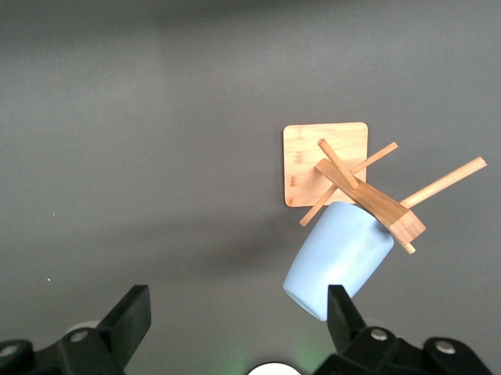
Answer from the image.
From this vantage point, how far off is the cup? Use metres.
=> 0.291
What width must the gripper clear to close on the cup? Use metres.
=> 0.070
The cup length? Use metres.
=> 0.111
